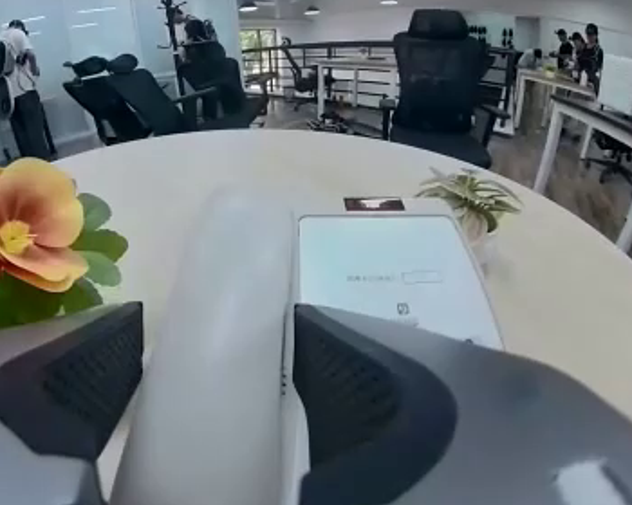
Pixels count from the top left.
The tiny green plant @ x=468, y=195 vs the spot at pixel x=423, y=132, which is nearer the lens?
=> tiny green plant @ x=468, y=195
Based on this photo, what's the distance between the spot at pixel x=316, y=146 and the tiny green plant @ x=468, y=195, in cm? Just the number.
=> 32.1
Camera distance of the spot at pixel x=92, y=4, in cm? Just the number.
=> 183.6
how far apart the spot at pixel x=340, y=161 and the spot at pixel x=250, y=4
(Unit: cm) Just the number.
=> 597.6
how far apart the spot at pixel x=445, y=92 and the spot at pixel x=423, y=132
(Unit: cm) Just the number.
=> 25.8
What is the distance between the spot at pixel x=92, y=4 and the spot at pixel x=168, y=188, measured point to point, in cm? Just the number.
=> 447.4
When you look at this photo, can you tell me which of the two, the spot at pixel x=445, y=92 or the spot at pixel x=250, y=4, is positioned farther away from the camera that took it?
=> spot at pixel x=250, y=4
How far off is the spot at pixel x=168, y=188 from whoever took this picture, in cm? Just the number.
=> 34.5
